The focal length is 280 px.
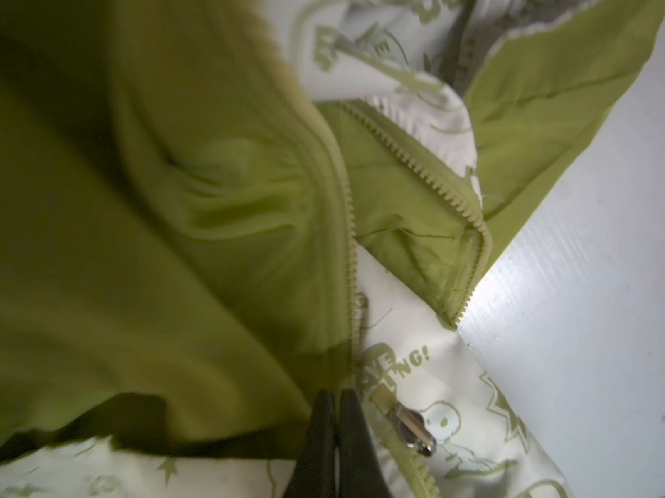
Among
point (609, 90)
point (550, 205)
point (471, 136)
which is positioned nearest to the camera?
point (471, 136)

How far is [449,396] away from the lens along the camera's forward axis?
0.12m

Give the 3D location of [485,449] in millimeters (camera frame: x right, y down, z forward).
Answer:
(66, 81, 118)

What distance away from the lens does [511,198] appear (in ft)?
0.48

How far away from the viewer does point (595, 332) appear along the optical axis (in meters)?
0.17

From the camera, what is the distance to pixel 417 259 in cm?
13.9

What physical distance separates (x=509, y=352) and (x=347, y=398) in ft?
0.47

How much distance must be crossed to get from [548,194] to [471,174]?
0.295 ft

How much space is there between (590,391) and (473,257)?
5.31 inches

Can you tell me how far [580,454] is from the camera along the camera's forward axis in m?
0.18

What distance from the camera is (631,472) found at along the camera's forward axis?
0.18 meters

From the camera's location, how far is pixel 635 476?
18.2 centimetres

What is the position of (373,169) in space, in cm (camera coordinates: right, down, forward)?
(1.7, -3.1, 11.7)

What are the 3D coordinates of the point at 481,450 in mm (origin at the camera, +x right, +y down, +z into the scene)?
(64, 81, 118)

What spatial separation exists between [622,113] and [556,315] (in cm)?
11.3

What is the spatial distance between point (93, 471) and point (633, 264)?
0.31 meters

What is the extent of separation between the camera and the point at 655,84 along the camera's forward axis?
14.7cm

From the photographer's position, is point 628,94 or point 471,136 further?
point 628,94

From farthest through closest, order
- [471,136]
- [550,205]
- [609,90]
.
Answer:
1. [550,205]
2. [609,90]
3. [471,136]

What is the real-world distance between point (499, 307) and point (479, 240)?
6.8 cm

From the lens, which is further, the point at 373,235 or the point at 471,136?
the point at 373,235

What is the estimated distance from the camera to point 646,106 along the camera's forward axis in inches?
5.87

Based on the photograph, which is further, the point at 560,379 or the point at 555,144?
the point at 560,379
